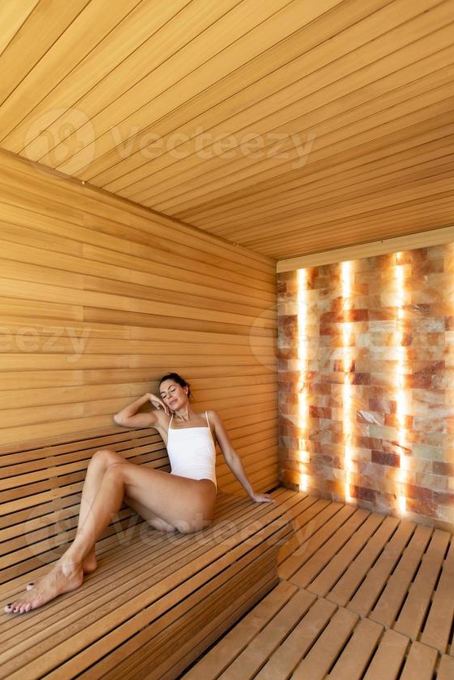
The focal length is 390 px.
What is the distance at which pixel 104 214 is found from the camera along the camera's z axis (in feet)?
7.77

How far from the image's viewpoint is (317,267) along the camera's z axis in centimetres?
377

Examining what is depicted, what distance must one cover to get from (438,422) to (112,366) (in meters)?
2.52

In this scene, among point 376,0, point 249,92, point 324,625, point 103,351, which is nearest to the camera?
point 376,0

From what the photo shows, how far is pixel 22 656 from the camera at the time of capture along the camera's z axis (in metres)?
1.18

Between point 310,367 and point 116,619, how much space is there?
9.22ft

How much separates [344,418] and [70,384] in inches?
96.8

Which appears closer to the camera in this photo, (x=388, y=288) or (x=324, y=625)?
(x=324, y=625)

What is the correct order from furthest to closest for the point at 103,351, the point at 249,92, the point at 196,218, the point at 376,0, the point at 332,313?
the point at 332,313 → the point at 196,218 → the point at 103,351 → the point at 249,92 → the point at 376,0

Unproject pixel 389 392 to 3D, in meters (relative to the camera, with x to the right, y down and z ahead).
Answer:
(1.37, 0.45, 3.32)

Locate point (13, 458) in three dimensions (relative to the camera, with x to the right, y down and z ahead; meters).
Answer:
(-1.03, 0.57, 1.81)

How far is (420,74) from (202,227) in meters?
1.83

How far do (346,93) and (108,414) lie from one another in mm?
1999

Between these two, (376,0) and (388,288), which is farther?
(388,288)

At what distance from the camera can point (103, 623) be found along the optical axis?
133cm

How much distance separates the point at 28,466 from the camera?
1.85 meters

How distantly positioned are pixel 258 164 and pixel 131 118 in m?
0.72

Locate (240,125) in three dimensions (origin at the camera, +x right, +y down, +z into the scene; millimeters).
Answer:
(59, -947, 1732)

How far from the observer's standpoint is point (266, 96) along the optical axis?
1.54m

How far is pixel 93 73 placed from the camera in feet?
4.52

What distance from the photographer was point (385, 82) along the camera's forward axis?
148 centimetres

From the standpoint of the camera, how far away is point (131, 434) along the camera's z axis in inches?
93.4

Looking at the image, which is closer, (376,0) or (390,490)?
(376,0)
